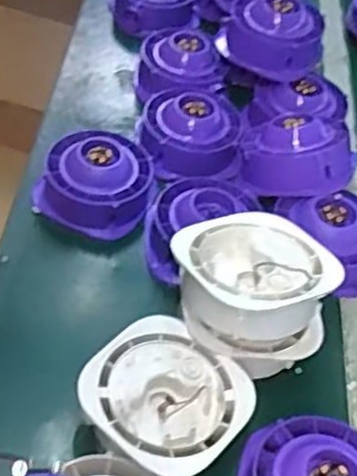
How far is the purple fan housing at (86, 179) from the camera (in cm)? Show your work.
Edge pixels: (44, 162), (149, 204)
Real size ≈ 13.7 cm
Apparent size = √((149 - 44)² + (204 - 162)²) = 113 px
Focal length ≈ 690 px
Distance = focal length × real size / apparent size = 690 × 13.7 / 113 = 83.7 cm
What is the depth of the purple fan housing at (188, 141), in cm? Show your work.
Edge pixels: (136, 135), (241, 135)
Real size ≈ 13.8 cm
Apparent size = 241 - 136 = 105 px
Distance = focal length × real size / apparent size = 690 × 13.8 / 105 = 90.7 cm
